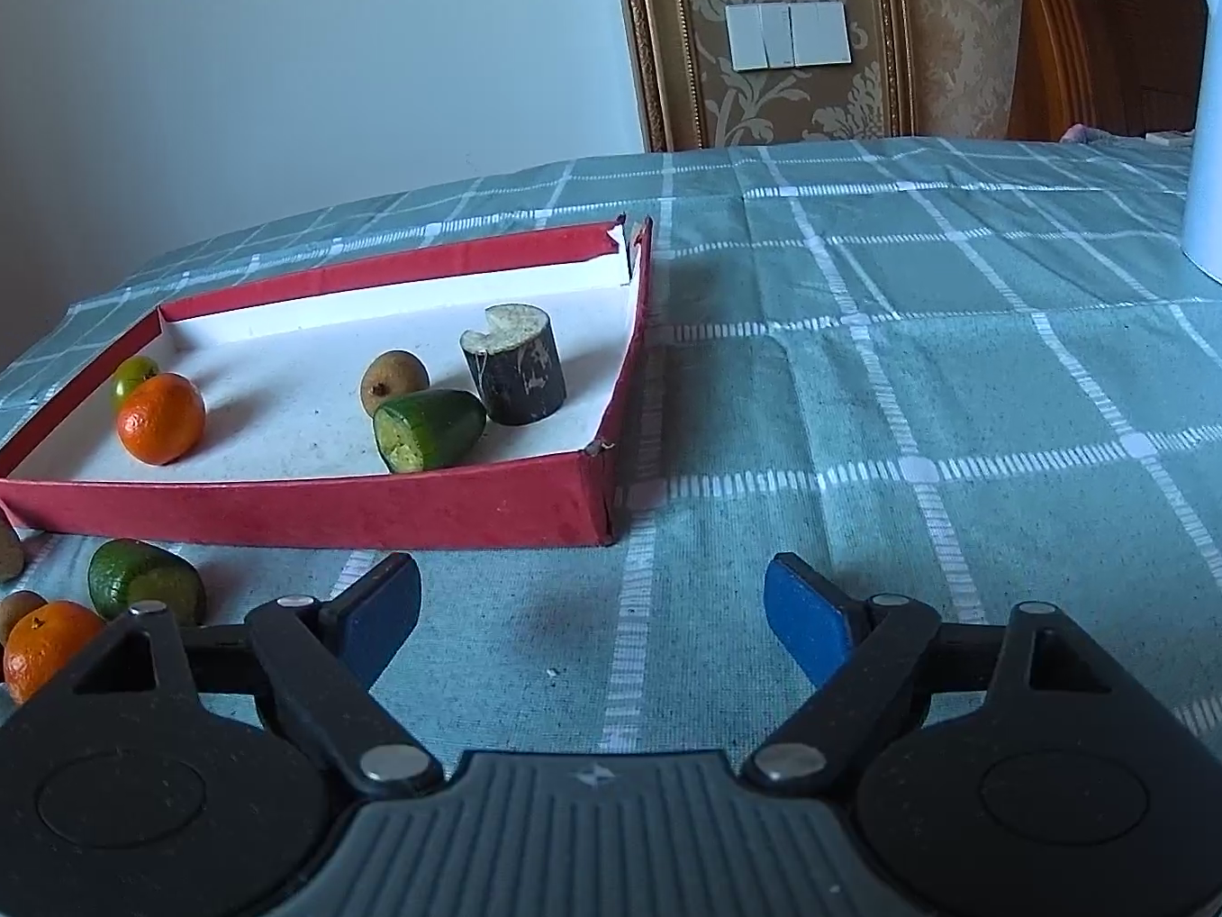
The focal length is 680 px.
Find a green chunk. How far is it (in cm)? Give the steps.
Pixel: (432, 426)
Opposite edges: (376, 438), (484, 420)
Size in pixels = sqrt((484 - 376)^2 + (438 - 420)^2) = 109 px
Real size: about 3.9 cm
Distance from the camera = focal length * real size / size in pixels = 680 * 3.9 / 109 = 24.3 cm
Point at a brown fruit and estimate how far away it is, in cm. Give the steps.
Pixel: (393, 374)
Opposite edges: (358, 395), (421, 362)
Size in pixels = sqrt((421 - 358)^2 + (395 - 362)^2) = 71 px
Real size: about 2.9 cm
Distance from the camera = focal length * real size / size in pixels = 680 * 2.9 / 71 = 27.8 cm
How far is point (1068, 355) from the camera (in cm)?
23.4
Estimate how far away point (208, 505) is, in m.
0.200
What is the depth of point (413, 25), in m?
0.769
